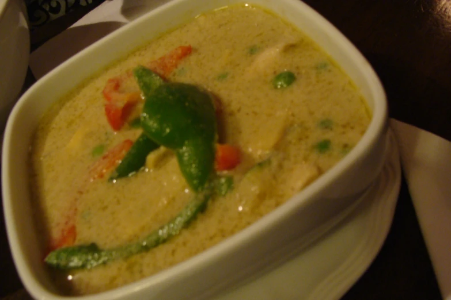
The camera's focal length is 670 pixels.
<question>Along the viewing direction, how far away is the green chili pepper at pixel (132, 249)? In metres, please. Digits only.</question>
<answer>0.230</answer>
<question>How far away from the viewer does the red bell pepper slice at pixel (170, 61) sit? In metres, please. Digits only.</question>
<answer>0.291</answer>
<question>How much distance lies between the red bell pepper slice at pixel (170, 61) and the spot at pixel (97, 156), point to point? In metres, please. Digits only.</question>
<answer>0.055</answer>
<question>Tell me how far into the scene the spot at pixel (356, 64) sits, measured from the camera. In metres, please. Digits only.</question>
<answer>0.247</answer>
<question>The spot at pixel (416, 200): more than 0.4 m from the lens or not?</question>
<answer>No</answer>
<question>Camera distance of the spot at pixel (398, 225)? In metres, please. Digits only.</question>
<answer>0.250</answer>
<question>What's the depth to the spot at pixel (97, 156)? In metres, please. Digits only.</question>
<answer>0.266</answer>
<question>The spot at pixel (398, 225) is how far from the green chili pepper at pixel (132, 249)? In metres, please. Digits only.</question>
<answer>0.099</answer>
